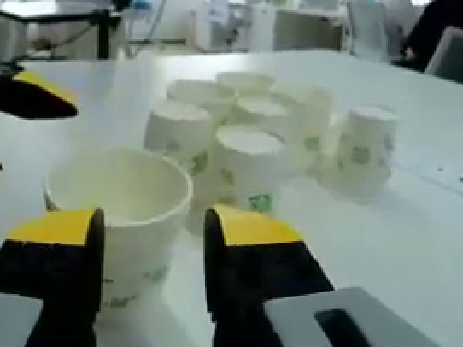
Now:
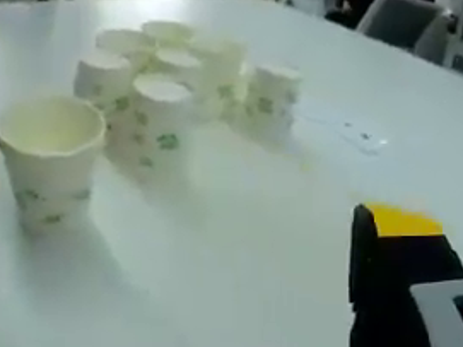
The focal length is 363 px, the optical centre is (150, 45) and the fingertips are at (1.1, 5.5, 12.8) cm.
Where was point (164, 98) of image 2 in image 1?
[253, 150]
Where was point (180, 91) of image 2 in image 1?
[270, 142]
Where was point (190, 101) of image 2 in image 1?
[281, 154]
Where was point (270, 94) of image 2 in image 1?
[366, 142]
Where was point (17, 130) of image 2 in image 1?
[76, 193]
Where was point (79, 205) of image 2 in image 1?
[151, 287]
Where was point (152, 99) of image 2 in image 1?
[241, 153]
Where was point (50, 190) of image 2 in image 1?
[117, 269]
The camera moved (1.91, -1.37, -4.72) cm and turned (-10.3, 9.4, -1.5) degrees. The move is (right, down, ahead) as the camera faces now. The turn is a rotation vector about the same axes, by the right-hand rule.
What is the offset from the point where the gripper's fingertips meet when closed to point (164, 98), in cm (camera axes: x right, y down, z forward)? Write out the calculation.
Same point in image 1: (253, 150)
Lens distortion: too large to triangulate
Depth by eye ≈ 28.7 cm
Right of the camera = (x - centre x) · depth / focal length = (164 - 150) · 28.7 / 363 = 1.1 cm
Down from the camera = (y - centre y) · depth / focal length = (98 - 45) · 28.7 / 363 = 4.2 cm
From the fingertips = (right, down, depth) - fingertips = (1.1, 4.2, 28.7) - (1.1, 5.5, 12.8) = (0.0, -1.3, 15.9) cm
Would the fingertips close on that exact spot? no
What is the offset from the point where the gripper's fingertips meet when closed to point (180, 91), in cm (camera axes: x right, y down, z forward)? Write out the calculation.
Same point in image 1: (270, 142)
Lens distortion: too large to triangulate
Depth by eye ≈ 30.9 cm
Right of the camera = (x - centre x) · depth / focal length = (180 - 150) · 30.9 / 363 = 2.6 cm
Down from the camera = (y - centre y) · depth / focal length = (91 - 45) · 30.9 / 363 = 3.9 cm
From the fingertips = (right, down, depth) - fingertips = (2.6, 3.9, 30.9) - (1.1, 5.5, 12.8) = (1.5, -1.6, 18.1) cm
Would the fingertips close on that exact spot? no
